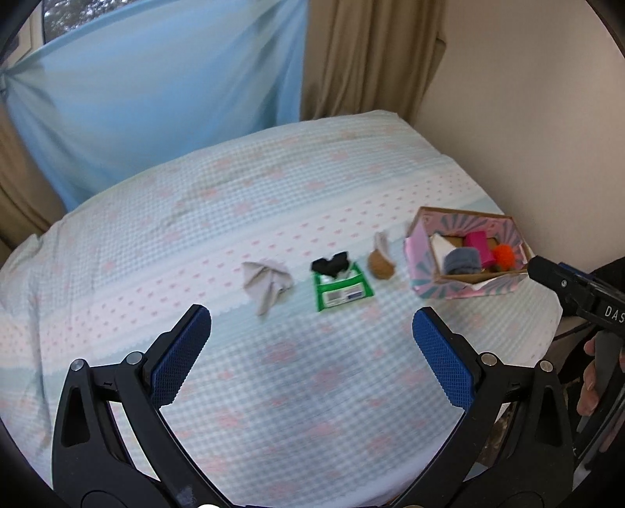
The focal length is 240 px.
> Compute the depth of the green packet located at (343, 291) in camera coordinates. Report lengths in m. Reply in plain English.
The green packet located at (343, 291) lies at roughly 0.450 metres from the camera.
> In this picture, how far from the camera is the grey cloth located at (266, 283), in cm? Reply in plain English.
The z-distance from the camera to the grey cloth located at (266, 283) is 46.6 centimetres.
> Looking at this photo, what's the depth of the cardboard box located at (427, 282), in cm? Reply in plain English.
The cardboard box located at (427, 282) has a depth from the camera of 44.0 centimetres.
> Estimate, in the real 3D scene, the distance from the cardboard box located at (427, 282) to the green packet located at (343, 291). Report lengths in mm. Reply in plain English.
Going straight from the cardboard box located at (427, 282) to the green packet located at (343, 291) covers 171 millimetres.
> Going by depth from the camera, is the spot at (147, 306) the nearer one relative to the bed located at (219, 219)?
yep
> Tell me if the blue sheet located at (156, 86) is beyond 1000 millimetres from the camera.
nope
